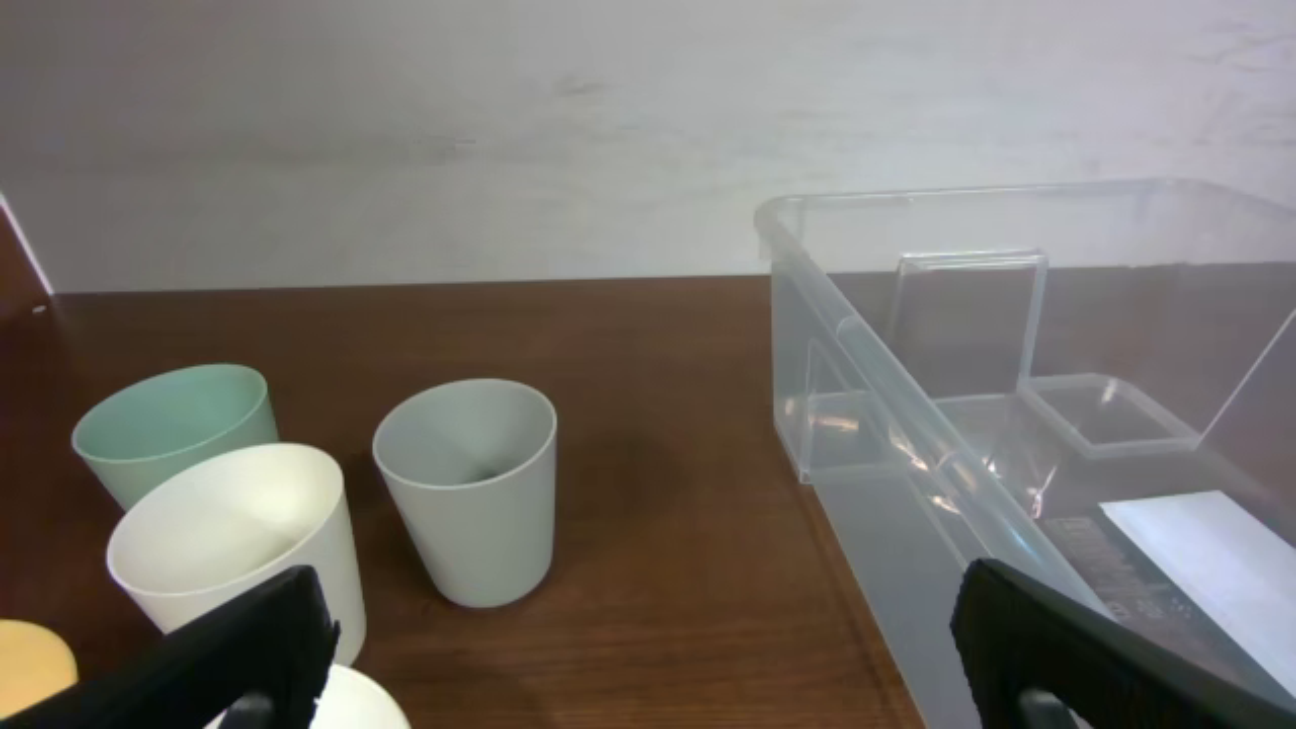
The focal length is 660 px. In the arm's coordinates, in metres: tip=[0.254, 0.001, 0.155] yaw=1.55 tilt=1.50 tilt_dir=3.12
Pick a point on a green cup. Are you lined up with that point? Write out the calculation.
Green cup: pixel (187, 416)
Going straight down, the gripper lands: below the image
Error right in the image ≈ -0.235 m
Error up in the image ≈ 0.208 m
Image right, in the arm's axes = (cos(yaw), sin(yaw)) = (cos(1.55), sin(1.55)) = (0.021, 1.000)
Image up, in the arm's axes = (-sin(yaw), cos(yaw)) = (-1.000, 0.021)
Move = error right × image right + error up × image up = -0.235 × (0.021, 1.000) + 0.208 × (-1.000, 0.021) = (-0.213, -0.231) m
Goal = tip + move = (0.254, 0.001) + (-0.213, -0.231) = (0.041, -0.230) m
Length of the move = √((-0.213)² + (-0.231)²) = 0.314 m
Lined up (within 0.02 m)? 0.314 ≥ 0.02, so no
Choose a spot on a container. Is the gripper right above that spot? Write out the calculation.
Container: pixel (1037, 341)
Going straight down, the gripper lands: below the image
Error right in the image ≈ 0.249 m
Error up in the image ≈ 0.305 m
Image right, in the arm's axes = (cos(yaw), sin(yaw)) = (cos(1.55), sin(1.55)) = (0.021, 1.000)
Image up, in the arm's axes = (-sin(yaw), cos(yaw)) = (-1.000, 0.021)
Move = error right × image right + error up × image up = 0.249 × (0.021, 1.000) + 0.305 × (-1.000, 0.021) = (-0.300, 0.255) m
Goal = tip + move = (0.254, 0.001) + (-0.300, 0.255) = (-0.046, 0.256) m
Length of the move = √((-0.300)² + 0.255²) = 0.394 m
Lined up (within 0.02 m)? 0.394 ≥ 0.02, so no
